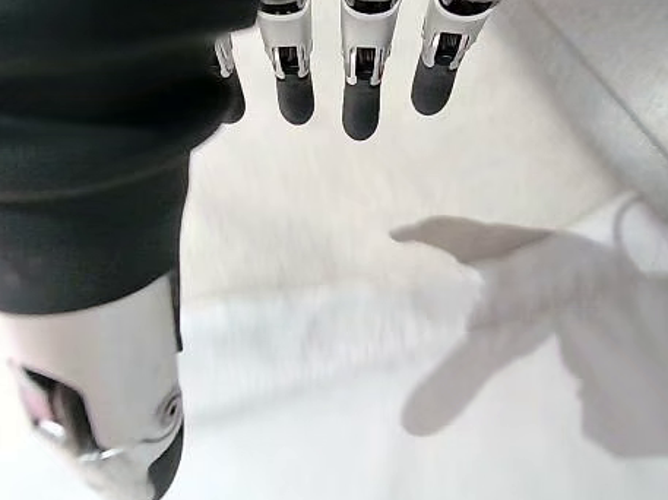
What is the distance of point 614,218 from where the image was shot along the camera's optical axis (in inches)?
12.56

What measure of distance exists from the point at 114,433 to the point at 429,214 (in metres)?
0.270

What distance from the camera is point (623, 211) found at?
1.050 feet

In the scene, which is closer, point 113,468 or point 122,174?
point 122,174

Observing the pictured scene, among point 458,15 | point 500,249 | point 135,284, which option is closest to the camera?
point 135,284

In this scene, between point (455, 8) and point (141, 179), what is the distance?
9.9cm

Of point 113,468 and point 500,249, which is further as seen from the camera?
point 500,249

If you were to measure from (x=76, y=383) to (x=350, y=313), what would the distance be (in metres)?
0.247

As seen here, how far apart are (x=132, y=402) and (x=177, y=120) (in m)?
0.057

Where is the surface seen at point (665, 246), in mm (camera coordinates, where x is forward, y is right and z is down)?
(312, 211, -3)

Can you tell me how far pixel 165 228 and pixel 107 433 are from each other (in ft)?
0.153

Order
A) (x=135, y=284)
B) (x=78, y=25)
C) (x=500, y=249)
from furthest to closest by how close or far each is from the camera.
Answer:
(x=500, y=249) > (x=135, y=284) > (x=78, y=25)

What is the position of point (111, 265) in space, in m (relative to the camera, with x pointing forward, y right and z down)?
(0.064, -0.032, 0.002)

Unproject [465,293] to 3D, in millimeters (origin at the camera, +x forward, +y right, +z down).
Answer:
(313, 86, 28)

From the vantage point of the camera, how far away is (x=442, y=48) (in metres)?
0.146

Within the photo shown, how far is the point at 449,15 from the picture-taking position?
12.5cm

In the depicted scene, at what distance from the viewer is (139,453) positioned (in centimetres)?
9.5

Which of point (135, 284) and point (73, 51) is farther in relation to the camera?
point (135, 284)

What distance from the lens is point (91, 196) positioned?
0.057 meters

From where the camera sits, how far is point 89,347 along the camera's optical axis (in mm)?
71

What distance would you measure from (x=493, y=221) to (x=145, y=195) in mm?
294

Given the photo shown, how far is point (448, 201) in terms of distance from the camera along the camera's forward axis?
12.94 inches

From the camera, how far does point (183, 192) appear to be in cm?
6.9
